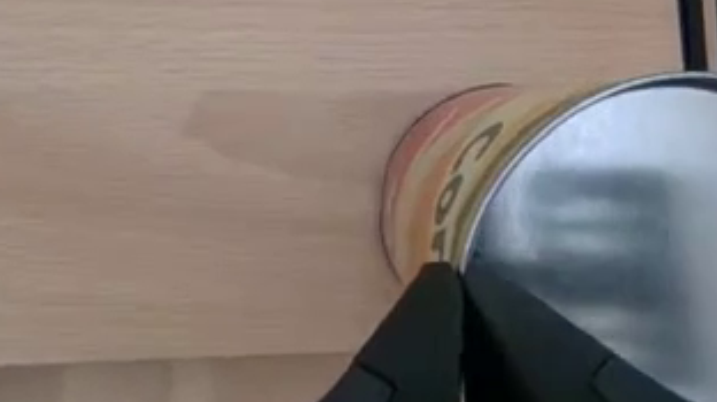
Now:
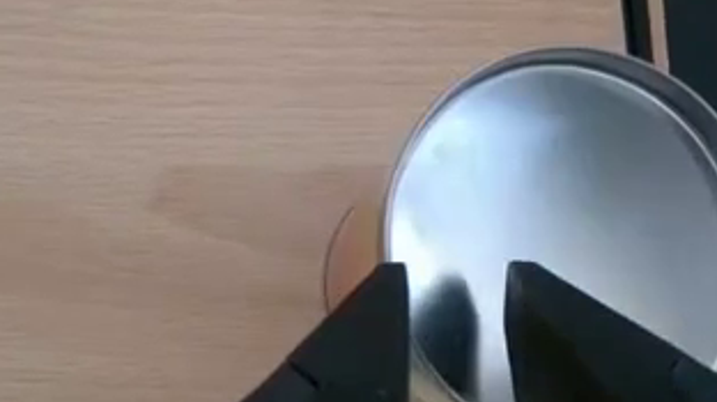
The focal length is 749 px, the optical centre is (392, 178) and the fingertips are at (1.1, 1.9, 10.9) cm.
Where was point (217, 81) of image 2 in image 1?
[253, 5]
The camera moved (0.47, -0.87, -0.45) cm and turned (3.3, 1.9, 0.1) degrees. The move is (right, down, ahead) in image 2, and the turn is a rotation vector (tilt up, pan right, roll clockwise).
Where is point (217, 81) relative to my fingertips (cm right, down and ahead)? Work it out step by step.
In image 1: (253, 5)
Lens distortion: small
With the camera's turn undone = (253, 5) rotated by (-3.3, -1.9, -0.1) degrees = (229, 49)
Disparity in y = 49 − 81 = -32 px
Pixels from centre = 49 − 178 = -129 px
Depth = (focal length × move down − pixels from centre × move ahead) / disparity = (749 × (-0.87) − (-129) × (-0.45)) / (-32) = (-651.63 − 58.05) / (-32) = -709.68 / (-32) = 22.2 cm
Right of the camera = (x − centre x) × depth / focal length = (217 − 392) × 22.2 / 749 = -5.2 cm
Down from the camera = (y − centre y) × depth / focal length = (81 − 178) × 22.2 / 749 = -2.9 cm
Offset = (right, down, depth) − fingertips = (-5.2, -2.9, 22.2) − (1.1, 1.9, 10.9) = (-6.3, -4.8, 11.3) cm
Between the fingers? no
